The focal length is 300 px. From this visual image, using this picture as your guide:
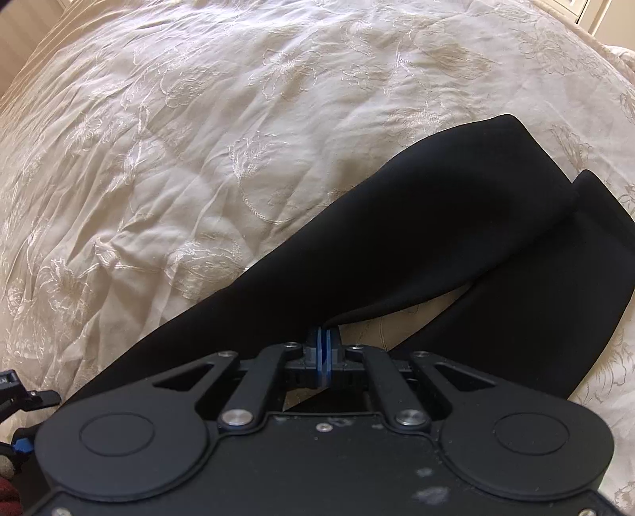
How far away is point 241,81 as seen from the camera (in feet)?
0.68

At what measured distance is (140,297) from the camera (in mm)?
168

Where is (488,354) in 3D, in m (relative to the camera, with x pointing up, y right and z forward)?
(-0.046, 0.079, 0.126)

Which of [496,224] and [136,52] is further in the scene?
[136,52]

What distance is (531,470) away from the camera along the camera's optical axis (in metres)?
0.03

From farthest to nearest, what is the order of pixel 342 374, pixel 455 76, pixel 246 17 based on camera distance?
pixel 246 17 → pixel 455 76 → pixel 342 374

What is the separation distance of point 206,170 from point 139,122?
0.387ft

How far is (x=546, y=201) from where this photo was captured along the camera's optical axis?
13.1 cm

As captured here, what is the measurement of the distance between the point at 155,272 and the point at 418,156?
0.565ft

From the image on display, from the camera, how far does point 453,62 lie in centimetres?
19.2

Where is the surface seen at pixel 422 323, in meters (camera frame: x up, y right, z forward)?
(-0.030, 0.046, 0.138)

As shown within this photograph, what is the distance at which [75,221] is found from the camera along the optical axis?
194 millimetres

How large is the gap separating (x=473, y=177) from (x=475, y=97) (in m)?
0.10

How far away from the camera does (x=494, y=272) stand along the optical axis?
5.31 inches

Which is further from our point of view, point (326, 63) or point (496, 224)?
point (326, 63)

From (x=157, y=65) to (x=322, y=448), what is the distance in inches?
14.80

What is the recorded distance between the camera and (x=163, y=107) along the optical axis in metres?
0.21
